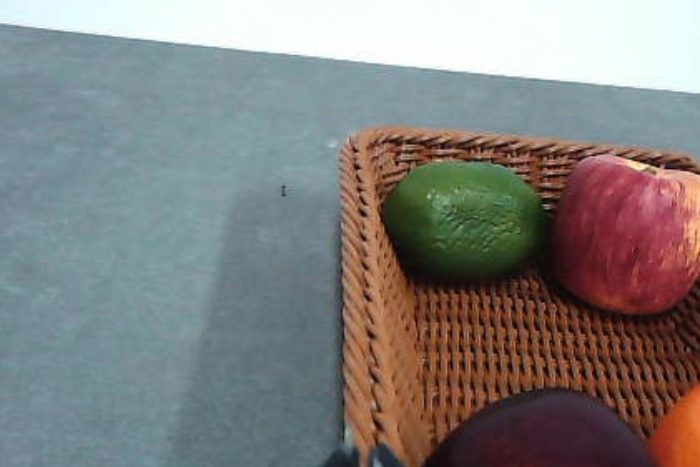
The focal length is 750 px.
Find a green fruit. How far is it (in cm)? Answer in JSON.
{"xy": [464, 221], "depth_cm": 34.3}
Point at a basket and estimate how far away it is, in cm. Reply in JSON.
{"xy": [434, 351], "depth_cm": 32.6}
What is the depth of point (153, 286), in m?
0.365
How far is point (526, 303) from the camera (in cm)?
36.6
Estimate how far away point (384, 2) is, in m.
0.685
